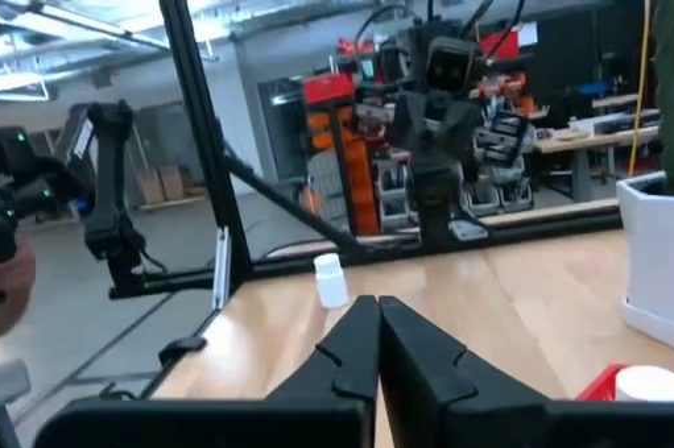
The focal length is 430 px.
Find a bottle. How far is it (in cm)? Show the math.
Pixel: (333, 290)
Edge pixels: (325, 255), (336, 308)
Size in the image = sqrt((336 - 325)^2 + (308 - 255)^2) = 54 px
Physical size ≈ 7.7 cm
Distance = focal length * physical size / size in the image = 430 * 7.7 / 54 = 61.3 cm
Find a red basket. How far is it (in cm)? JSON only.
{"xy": [599, 390], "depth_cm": 27.9}
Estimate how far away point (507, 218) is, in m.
0.811
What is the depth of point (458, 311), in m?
0.527
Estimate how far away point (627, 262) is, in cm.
56.5
